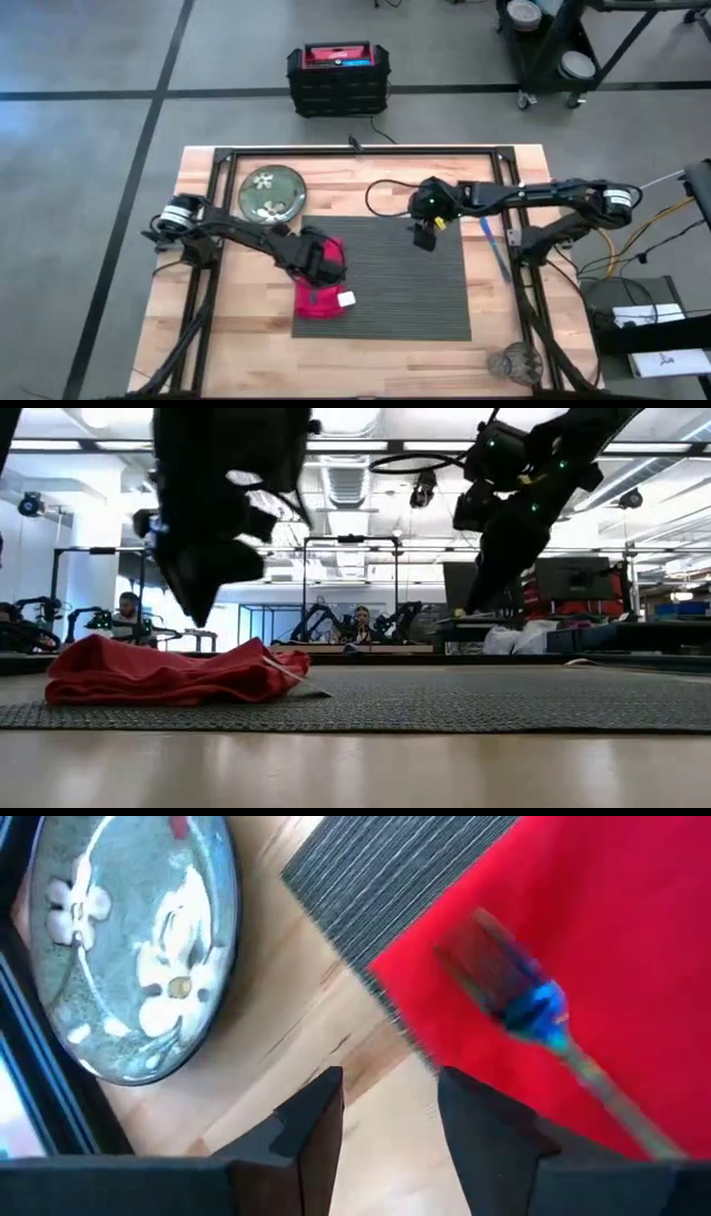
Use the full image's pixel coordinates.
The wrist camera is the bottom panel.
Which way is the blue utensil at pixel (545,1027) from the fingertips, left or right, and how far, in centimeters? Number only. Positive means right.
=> +6.3
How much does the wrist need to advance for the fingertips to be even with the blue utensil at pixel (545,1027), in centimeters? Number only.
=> 3.4
